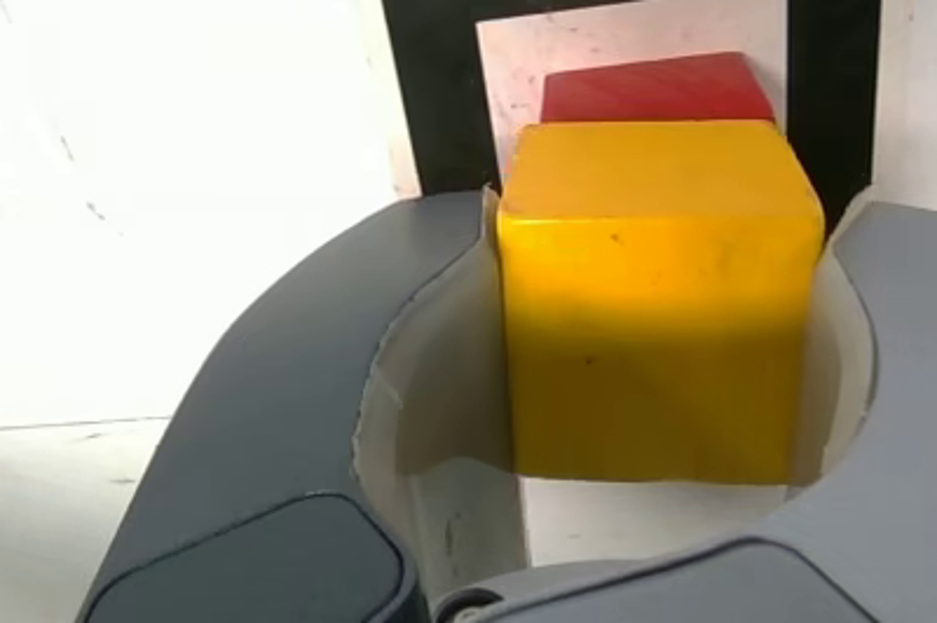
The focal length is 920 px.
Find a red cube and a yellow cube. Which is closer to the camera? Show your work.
Red cube: at (654, 90), depth ≈ 17.5 cm
Yellow cube: at (654, 300), depth ≈ 11.0 cm
Depths: 11.0 < 17.5
Answer: yellow cube
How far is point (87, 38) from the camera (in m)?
0.190
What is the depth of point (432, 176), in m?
0.202
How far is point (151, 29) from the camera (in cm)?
18.8
